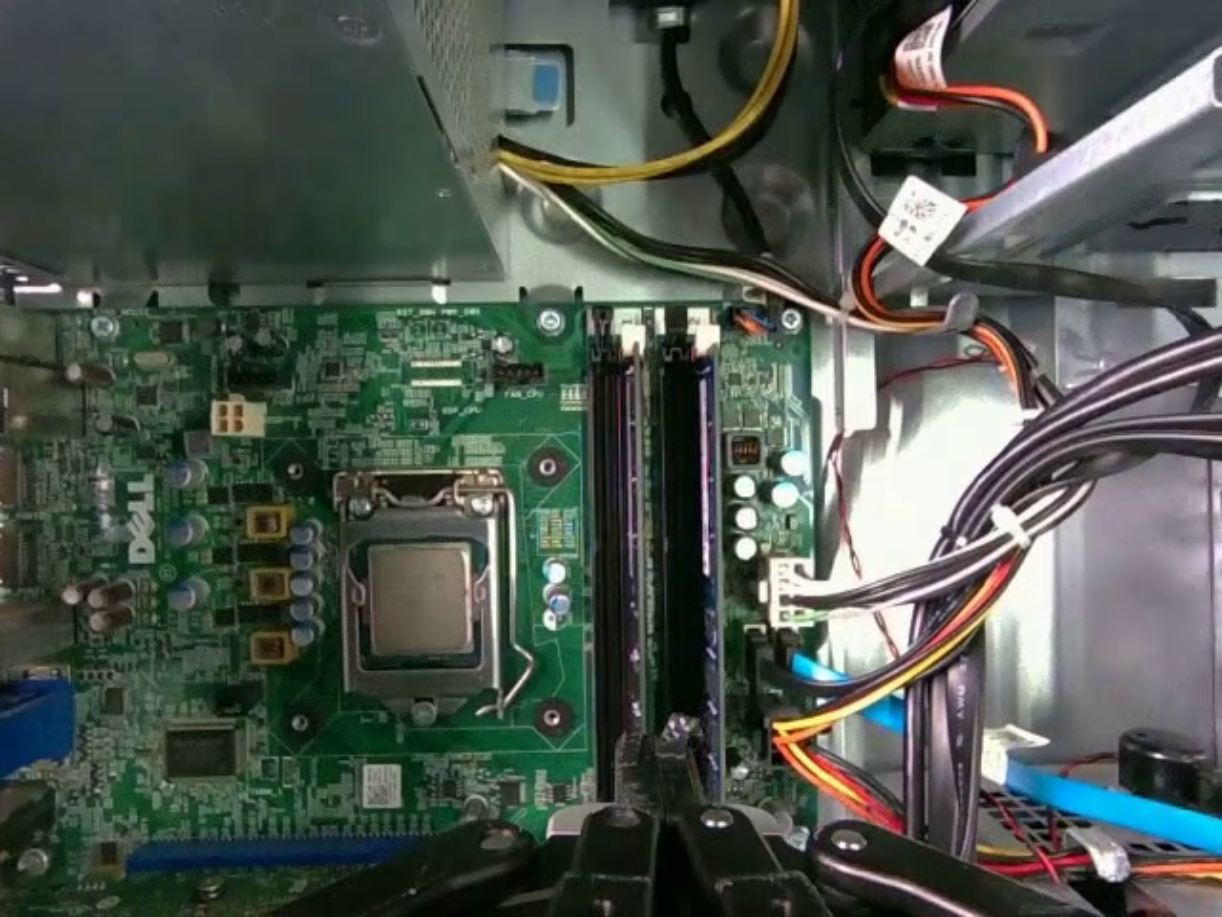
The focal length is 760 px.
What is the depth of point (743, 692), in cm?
22.7
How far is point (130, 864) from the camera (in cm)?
21.5
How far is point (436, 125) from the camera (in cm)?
12.8
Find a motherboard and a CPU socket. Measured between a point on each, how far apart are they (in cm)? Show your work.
Motherboard: at (384, 562), depth ~ 21.9 cm
CPU socket: at (422, 533), depth ~ 22.1 cm
Offset in the image plane ~ 1.4 cm
Depth offset = 22.1 - 21.9 = 0.2 cm
Straight-line distance = sqrt(offset in the image plane**2 + depth offset**2) = sqrt(1.4**2 + 0.2**2) = 1.4 cm
